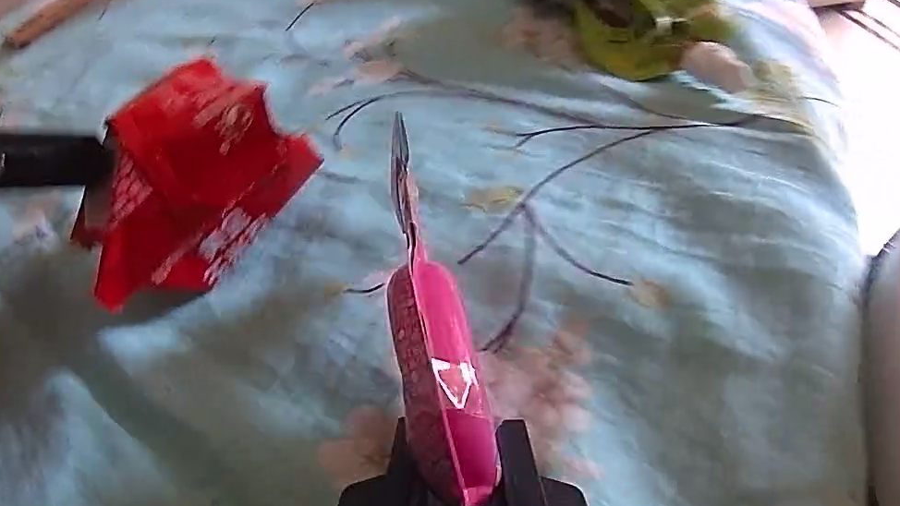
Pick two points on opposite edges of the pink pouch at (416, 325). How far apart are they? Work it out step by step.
Physical size ~ 1.5 cm
Edges: (390, 331), (466, 316)
Size in pixels = sqrt((466 - 390)**2 + (331 - 316)**2) = 77 px
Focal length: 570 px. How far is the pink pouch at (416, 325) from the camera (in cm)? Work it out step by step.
Distance = focal length * physical size / size in pixels = 570 * 1.5 / 77 = 11.1 cm
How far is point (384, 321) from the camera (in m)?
0.154
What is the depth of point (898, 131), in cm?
97.6
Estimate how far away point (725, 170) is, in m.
0.172
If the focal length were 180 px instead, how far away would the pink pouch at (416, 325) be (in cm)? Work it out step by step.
Distance = focal length * physical size / size in pixels = 180 * 1.5 / 77 = 3.5 cm
